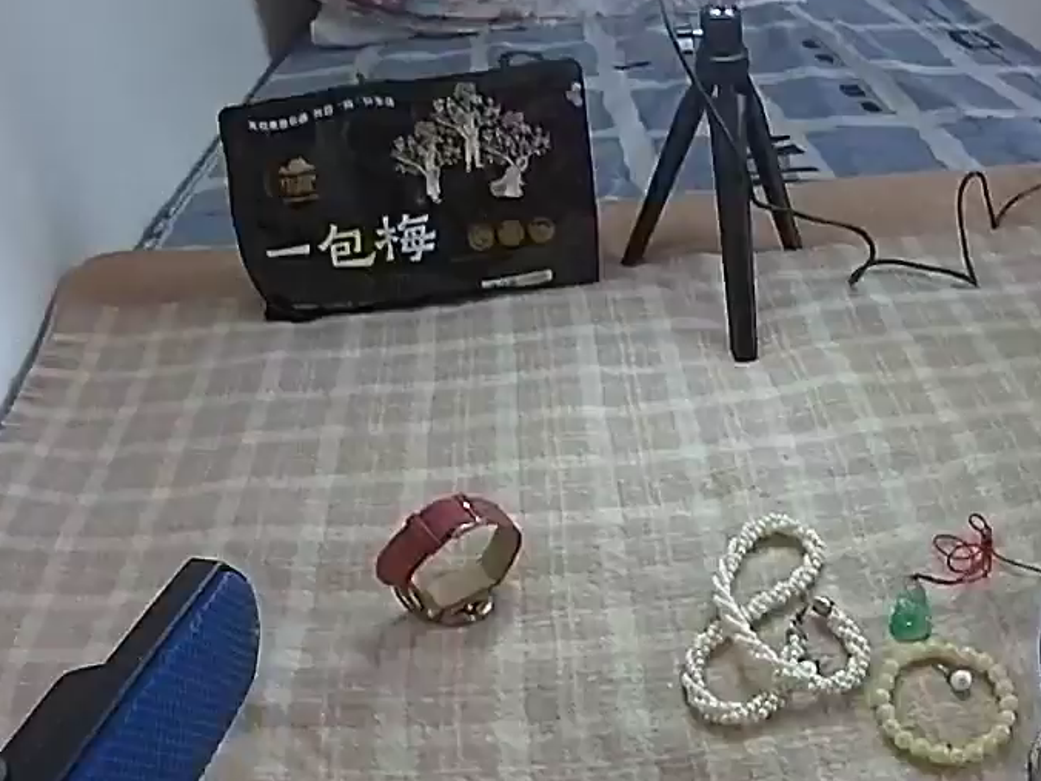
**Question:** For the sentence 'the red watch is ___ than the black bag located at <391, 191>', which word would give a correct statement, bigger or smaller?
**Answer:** Smaller.

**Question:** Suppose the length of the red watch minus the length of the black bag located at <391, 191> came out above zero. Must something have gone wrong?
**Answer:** Yes.

